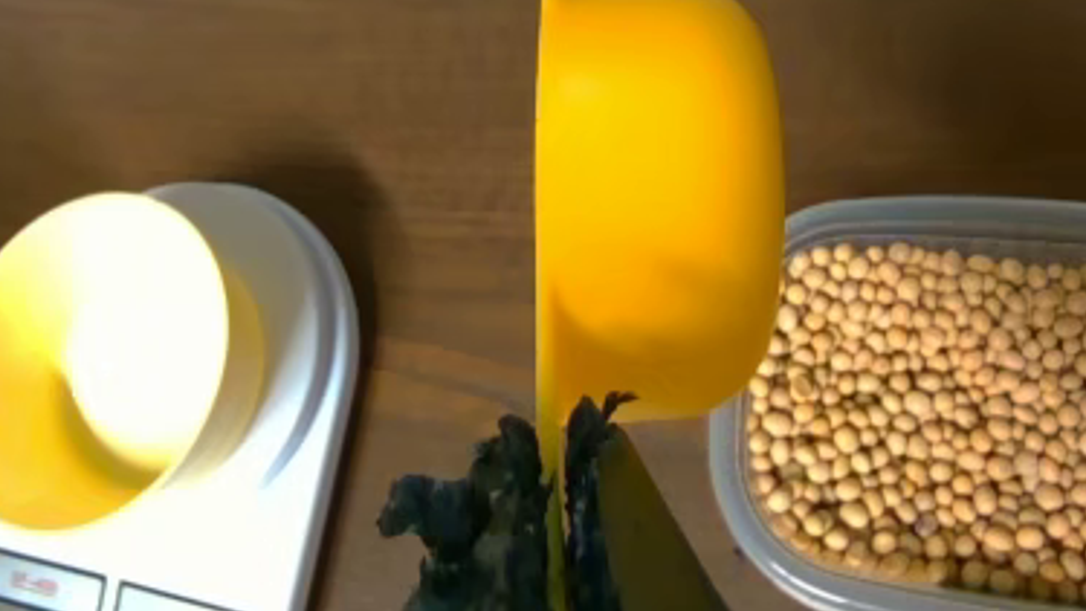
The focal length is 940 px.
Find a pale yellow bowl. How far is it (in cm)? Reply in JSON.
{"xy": [102, 354], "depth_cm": 36.7}
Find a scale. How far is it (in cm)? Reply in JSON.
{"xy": [134, 606], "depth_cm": 35.2}
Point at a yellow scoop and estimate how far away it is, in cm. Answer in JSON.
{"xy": [661, 201], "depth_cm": 10.9}
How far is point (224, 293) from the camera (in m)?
0.319
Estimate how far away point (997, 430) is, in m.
0.270
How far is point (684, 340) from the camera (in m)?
0.110
